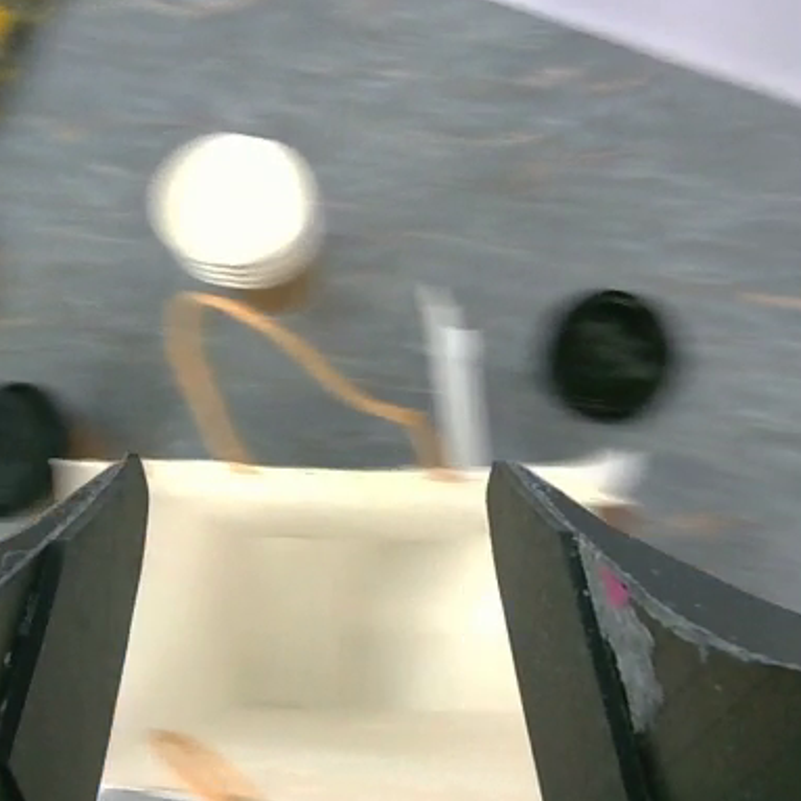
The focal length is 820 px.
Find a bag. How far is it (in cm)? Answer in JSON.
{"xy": [318, 632], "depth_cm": 52.8}
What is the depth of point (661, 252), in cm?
59.3
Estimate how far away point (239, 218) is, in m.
0.50
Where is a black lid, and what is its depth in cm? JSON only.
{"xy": [607, 356], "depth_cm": 55.8}
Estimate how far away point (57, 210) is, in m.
0.68
